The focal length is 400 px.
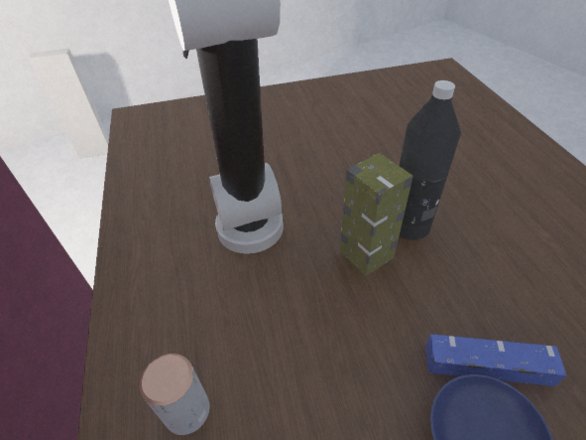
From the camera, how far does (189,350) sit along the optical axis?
2.153 feet

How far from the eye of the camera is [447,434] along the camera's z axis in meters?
0.547

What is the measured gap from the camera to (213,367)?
2.079ft

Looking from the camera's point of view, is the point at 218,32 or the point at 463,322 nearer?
the point at 218,32

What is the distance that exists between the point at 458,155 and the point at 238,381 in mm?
744

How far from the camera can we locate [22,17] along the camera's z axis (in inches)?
87.69

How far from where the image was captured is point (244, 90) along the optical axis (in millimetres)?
537

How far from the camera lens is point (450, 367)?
1.947ft

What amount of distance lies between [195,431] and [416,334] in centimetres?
37.3

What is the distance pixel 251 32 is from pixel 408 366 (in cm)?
52.7

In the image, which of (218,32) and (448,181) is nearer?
(218,32)

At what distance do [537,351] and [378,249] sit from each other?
28.3cm

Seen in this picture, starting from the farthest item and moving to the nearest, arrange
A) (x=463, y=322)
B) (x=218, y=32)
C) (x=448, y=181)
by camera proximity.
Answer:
(x=448, y=181), (x=463, y=322), (x=218, y=32)

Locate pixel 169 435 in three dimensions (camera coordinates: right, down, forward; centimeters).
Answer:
(-17.5, 30.4, 56.8)

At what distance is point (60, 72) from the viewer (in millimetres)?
2124

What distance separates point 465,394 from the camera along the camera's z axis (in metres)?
0.577

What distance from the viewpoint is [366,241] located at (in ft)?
2.257

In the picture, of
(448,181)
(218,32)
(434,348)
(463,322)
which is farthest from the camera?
(448,181)

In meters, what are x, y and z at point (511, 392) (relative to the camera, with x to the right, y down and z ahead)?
(0.310, 0.245, 0.560)

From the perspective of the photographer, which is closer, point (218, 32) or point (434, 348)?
point (218, 32)

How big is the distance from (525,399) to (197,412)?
451 mm

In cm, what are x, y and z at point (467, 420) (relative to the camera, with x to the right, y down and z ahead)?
(24.8, 28.4, 56.2)

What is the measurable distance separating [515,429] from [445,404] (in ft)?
0.315
